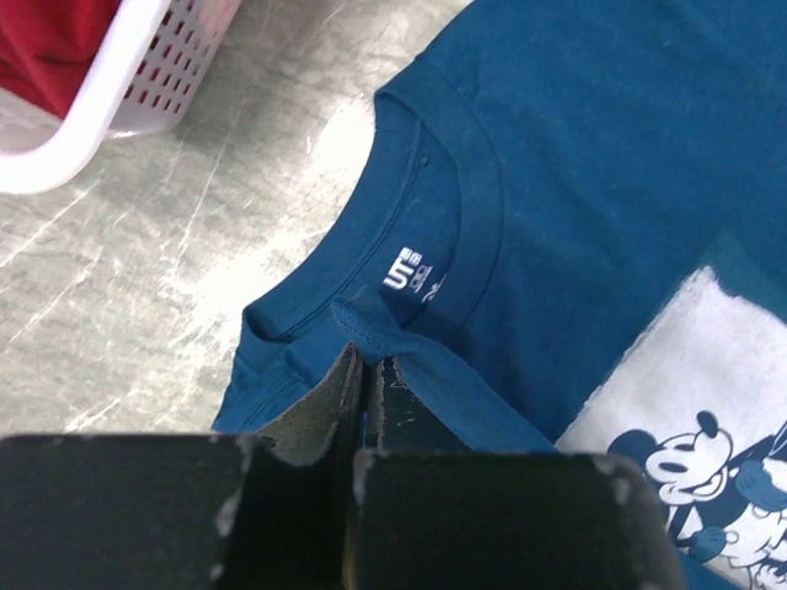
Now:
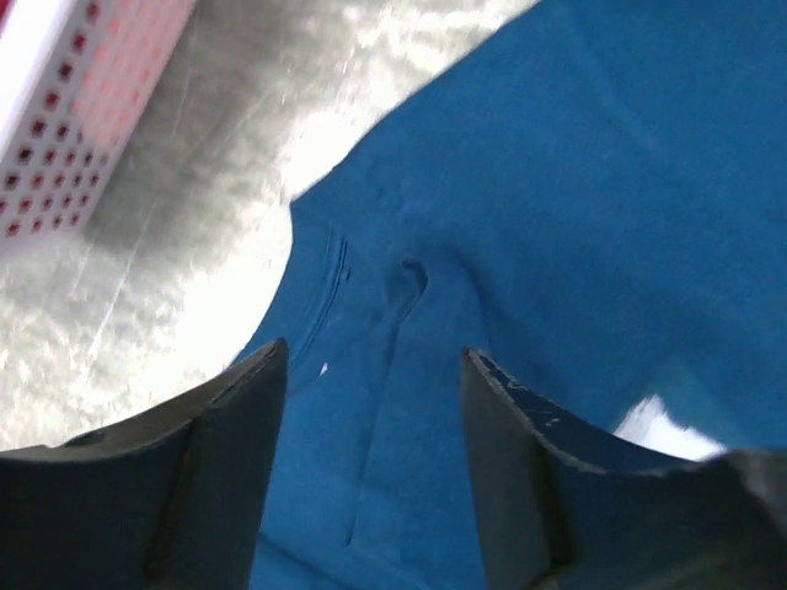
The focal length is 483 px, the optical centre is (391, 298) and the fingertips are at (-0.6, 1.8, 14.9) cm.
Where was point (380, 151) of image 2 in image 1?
[459, 41]
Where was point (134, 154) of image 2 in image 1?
[224, 54]
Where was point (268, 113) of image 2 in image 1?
[352, 12]
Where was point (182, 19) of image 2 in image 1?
out of view
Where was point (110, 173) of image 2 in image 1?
[206, 68]
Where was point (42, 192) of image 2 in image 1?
[167, 65]
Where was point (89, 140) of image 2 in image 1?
[202, 21]
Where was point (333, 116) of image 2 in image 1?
[414, 12]
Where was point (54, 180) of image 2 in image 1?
[176, 55]
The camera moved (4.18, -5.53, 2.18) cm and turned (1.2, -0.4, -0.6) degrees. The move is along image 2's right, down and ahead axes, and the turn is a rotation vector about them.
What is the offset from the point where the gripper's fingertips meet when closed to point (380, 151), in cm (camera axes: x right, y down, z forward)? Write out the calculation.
In image 1: (459, 41)
Lens distortion: small
Corrected for the turn = (459, 41) rotated by (-1.2, 0.4, 0.6) degrees = (464, 54)
Disparity in y = 54 − 151 = -97 px
Pixels from centre = 54 − 298 = -244 px
Depth = (focal length × move down − pixels from centre × move ahead) ÷ disparity = (483 × (-5.53) − (-244) × 2.18) ÷ (-97) = (-2670.99 − (-531.92)) ÷ (-97) = -2139.07 ÷ (-97) = 22.1 cm
Right of the camera = (x − centre x) × depth ÷ focal length = (380 − 391) × 22.1 ÷ 483 = -0.5 cm
Down from the camera = (y − centre y) × depth ÷ focal length = (151 − 298) × 22.1 ÷ 483 = -6.7 cm
Offset = (right, down, depth) − fingertips = (-0.5, -6.7, 22.1) − (-0.6, 1.8, 14.9) = (0.1, -8.5, 7.2) cm
Between the fingers? no
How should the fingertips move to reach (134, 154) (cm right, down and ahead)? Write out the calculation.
In image 1: (224, 54)
Lens distortion: small
Corrected for the turn = (224, 54) rotated by (-1.2, 0.4, 0.6) degrees = (232, 65)
Disparity in x = 232 − 134 = 98 px
Pixels from centre = 232 − 391 = -159 px
Depth = (focal length × move right − pixels from centre × move ahead) ÷ disparity = (483 × 4.18 − (-159) × 2.18) ÷ 98 = (2018.94 − (-346.62)) ÷ 98 = 2365.56 ÷ 98 = 24.1 cm
Right of the camera = (x − centre x) × depth ÷ focal length = (134 − 391) × 24.1 ÷ 483 = -12.8 cm
Down from the camera = (y − centre y) × depth ÷ focal length = (154 − 298) × 24.1 ÷ 483 = -7.2 cm
Offset = (right, down, depth) − fingertips = (-12.8, -7.2, 24.1) − (-0.6, 1.8, 14.9) = (-12.2, -9.0, 9.2) cm
Between the fingers? no
